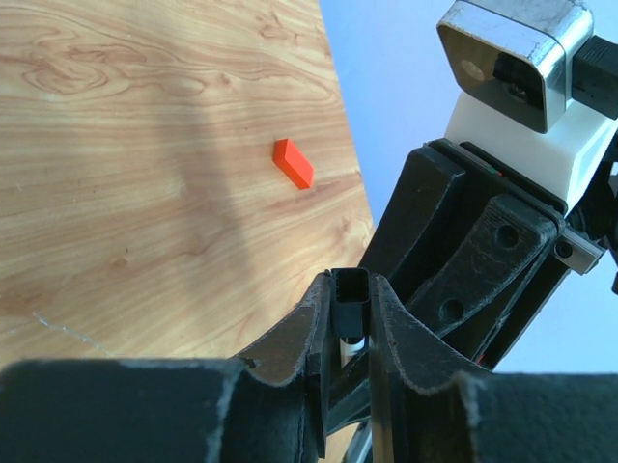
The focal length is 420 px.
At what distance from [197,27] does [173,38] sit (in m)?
0.033

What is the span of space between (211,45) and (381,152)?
1.128 feet

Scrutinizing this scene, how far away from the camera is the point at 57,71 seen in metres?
0.226

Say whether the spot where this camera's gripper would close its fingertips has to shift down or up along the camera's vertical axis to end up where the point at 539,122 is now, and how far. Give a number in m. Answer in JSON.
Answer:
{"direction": "up", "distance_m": 0.055}

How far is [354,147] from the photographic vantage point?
2.098ft

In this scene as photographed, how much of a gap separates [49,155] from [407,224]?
17.5cm

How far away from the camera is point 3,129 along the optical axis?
7.84 inches

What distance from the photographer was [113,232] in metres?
0.237

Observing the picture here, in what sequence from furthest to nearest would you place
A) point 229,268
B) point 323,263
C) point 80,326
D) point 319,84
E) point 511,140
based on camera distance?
point 319,84, point 323,263, point 229,268, point 80,326, point 511,140

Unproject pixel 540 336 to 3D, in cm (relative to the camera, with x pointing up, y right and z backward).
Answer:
(-15.9, 35.0, -59.4)

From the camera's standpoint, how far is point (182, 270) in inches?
10.84

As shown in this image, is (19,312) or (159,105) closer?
(19,312)

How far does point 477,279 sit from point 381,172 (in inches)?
19.90

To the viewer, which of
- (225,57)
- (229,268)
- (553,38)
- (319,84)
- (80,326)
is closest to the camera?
(553,38)

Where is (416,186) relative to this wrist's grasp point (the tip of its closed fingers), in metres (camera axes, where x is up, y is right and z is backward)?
(0.036, 0.026, -0.010)

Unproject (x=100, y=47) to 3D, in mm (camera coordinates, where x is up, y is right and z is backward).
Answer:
(104, -117, -250)

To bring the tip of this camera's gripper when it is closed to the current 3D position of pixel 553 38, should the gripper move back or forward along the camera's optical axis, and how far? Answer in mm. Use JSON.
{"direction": "back", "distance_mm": 36}

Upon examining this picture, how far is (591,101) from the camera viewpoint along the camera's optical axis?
120mm

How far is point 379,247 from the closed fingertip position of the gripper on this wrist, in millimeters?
27

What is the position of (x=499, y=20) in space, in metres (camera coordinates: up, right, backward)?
(0.064, 0.058, -0.121)

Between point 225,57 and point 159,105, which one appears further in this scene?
point 225,57

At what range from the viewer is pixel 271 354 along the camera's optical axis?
0.266ft

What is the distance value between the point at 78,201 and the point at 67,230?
16 mm

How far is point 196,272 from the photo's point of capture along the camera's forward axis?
285 mm

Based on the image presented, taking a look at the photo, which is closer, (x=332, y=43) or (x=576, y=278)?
(x=576, y=278)

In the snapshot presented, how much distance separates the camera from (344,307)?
12.5 centimetres

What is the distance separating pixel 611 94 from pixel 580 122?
1.5 centimetres
